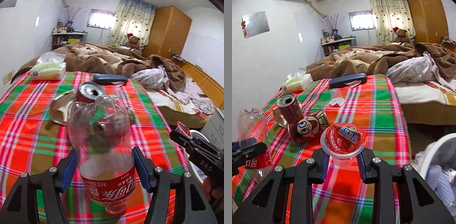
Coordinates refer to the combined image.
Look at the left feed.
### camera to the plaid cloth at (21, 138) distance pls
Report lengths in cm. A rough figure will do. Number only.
15

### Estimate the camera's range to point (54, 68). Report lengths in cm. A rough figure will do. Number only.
33

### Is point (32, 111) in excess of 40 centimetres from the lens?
No.

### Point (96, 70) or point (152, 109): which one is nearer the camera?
point (152, 109)

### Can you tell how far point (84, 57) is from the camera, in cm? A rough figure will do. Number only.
62

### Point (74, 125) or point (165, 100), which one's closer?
point (74, 125)

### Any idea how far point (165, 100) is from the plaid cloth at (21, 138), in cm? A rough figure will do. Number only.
80

